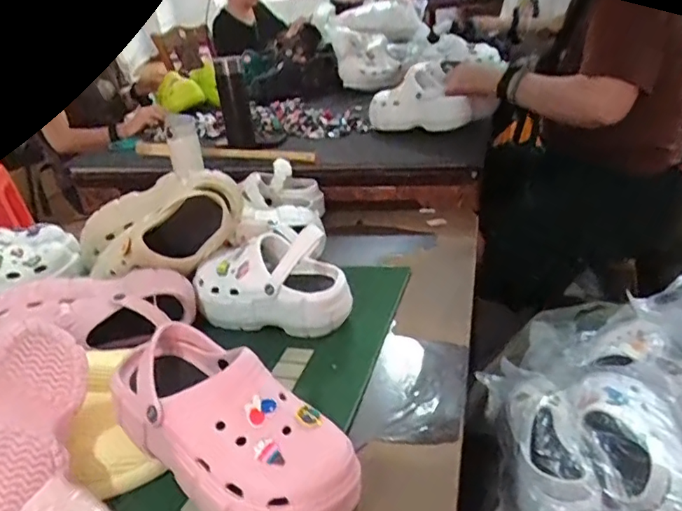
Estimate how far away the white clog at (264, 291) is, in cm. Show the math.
Edge pixels: (192, 283), (348, 283)
Actual size ≈ 22.4 cm
Size in the image = 348 - 192 = 156 px
Focal length ≈ 550 px
Distance = focal length × actual size / size in the image = 550 × 22.4 / 156 = 79.0 cm
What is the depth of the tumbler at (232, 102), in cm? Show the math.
Edge pixels: (226, 56), (243, 148)
Actual size ≈ 20.6 cm
Size in the image = √((243 - 226)² + (148 - 56)²) = 94 px
Distance = focal length × actual size / size in the image = 550 × 20.6 / 94 = 120.5 cm
